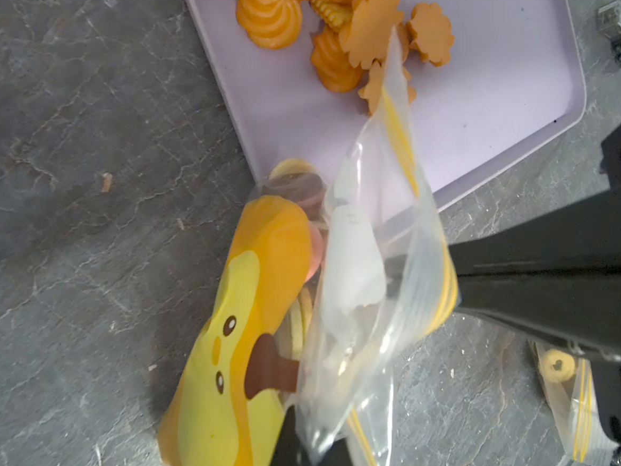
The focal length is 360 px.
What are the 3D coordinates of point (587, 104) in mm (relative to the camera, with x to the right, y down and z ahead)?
(313, -137, 402)

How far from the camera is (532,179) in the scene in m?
0.345

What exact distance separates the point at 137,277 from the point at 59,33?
113mm

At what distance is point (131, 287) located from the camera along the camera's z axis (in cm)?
17.7

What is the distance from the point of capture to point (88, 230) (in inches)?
6.63

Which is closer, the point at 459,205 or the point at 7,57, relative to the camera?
the point at 7,57

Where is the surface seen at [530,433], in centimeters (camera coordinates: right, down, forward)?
(20.6, 17.5, 33.7)

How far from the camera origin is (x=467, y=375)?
0.296 metres

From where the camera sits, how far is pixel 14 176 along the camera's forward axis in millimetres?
155

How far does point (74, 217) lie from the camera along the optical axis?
0.166m

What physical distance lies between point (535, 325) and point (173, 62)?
196 mm

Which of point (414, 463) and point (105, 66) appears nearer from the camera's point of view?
point (105, 66)

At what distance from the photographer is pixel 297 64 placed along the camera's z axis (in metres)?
0.221

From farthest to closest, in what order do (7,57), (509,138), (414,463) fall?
(509,138), (414,463), (7,57)

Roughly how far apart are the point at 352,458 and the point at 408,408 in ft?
0.694

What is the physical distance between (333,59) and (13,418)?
23.5 centimetres

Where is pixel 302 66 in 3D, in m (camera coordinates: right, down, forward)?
(-0.005, -0.098, 0.222)

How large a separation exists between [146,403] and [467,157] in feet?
0.919

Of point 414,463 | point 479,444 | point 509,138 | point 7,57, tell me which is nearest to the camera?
point 7,57

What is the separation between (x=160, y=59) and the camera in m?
0.184

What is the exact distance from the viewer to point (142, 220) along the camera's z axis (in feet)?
0.590

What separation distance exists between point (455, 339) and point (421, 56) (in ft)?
0.680
